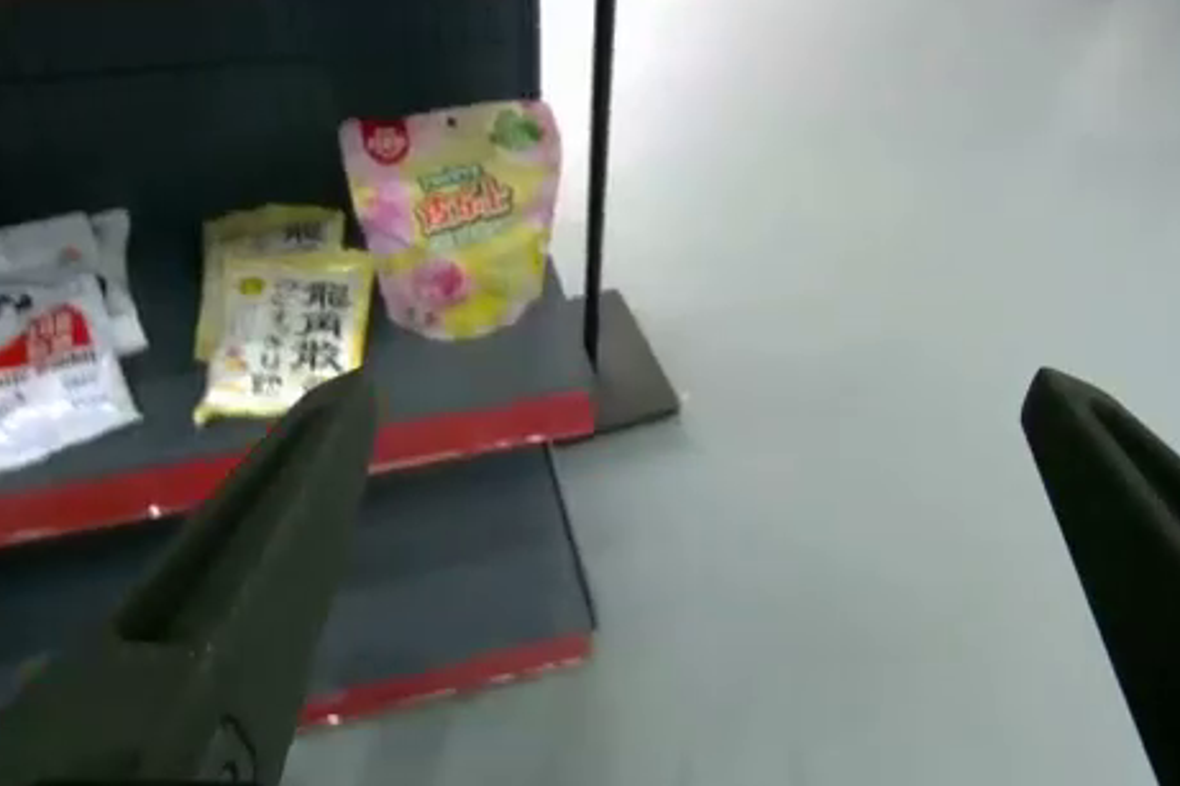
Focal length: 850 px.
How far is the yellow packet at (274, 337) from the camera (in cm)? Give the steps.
True span ~ 11.6 cm
Endpoints: (221, 337), (364, 337)
Span in pixels = 364 - 221 = 143 px
Depth = focal length * true span / span in pixels = 850 * 11.6 / 143 = 69.0 cm
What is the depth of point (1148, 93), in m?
2.243
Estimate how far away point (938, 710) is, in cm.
116.2
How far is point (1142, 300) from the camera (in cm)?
175.5
